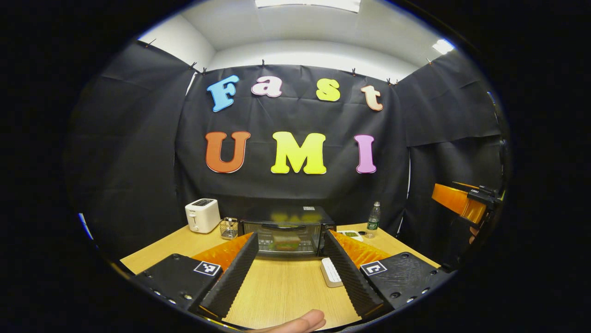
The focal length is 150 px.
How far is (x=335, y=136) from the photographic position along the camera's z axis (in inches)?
34.32

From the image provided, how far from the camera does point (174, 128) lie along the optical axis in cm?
72.1

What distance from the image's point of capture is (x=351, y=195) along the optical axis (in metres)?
0.878

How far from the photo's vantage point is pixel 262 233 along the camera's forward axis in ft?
1.463

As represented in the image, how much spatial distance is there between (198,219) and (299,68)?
1279 mm

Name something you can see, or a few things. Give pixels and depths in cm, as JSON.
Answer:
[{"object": "oven", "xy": [286, 233], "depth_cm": 46.1}]

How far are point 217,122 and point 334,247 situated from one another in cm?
100.6

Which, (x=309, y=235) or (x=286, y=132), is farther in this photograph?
(x=286, y=132)

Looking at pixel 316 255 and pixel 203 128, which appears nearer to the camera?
pixel 316 255

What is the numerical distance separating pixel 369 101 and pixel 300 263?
47.01 inches

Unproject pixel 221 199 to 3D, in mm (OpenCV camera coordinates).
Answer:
(-452, 208, 832)

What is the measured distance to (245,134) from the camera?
853 mm

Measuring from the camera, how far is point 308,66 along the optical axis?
858 mm

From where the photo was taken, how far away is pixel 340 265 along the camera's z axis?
0.289 ft

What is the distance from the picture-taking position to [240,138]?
33.46 inches

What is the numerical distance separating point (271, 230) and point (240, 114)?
2.639ft

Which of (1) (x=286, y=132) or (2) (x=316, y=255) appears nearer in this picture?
(2) (x=316, y=255)

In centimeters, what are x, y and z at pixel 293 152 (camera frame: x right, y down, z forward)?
(0.3, -11.7, 86.4)
